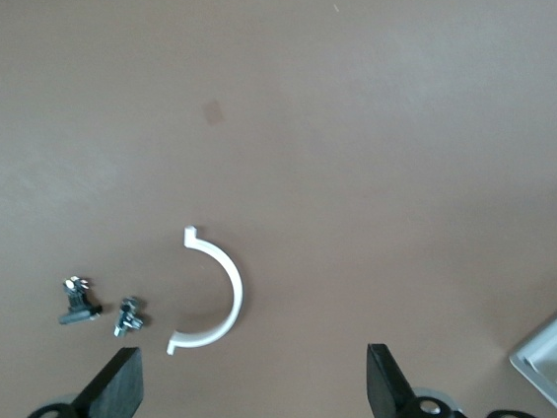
(1) From where the camera is, is point column 112, row 363 the more distant one compared to point column 153, row 379?
Solution: no
(2) is point column 453, row 26 further away than 0.9 m from cam
Solution: no
(3) For this image, determine the depth of point column 380, row 175.
Solution: about 0.535 m
(4) What's the camera depth reading for point column 408, row 11?
Solution: about 0.501 m
(5) distance from point column 291, row 164 to point column 380, row 175?
Solution: about 0.125 m
(6) Please report the distance between the lens and point column 263, row 221.
Solution: about 0.553 m
(7) Depth reading at point column 291, row 164?
Solution: about 0.539 m
(8) Based on this photo, what's the distance between point column 453, row 26 and point column 408, row 11?
Solution: about 0.063 m
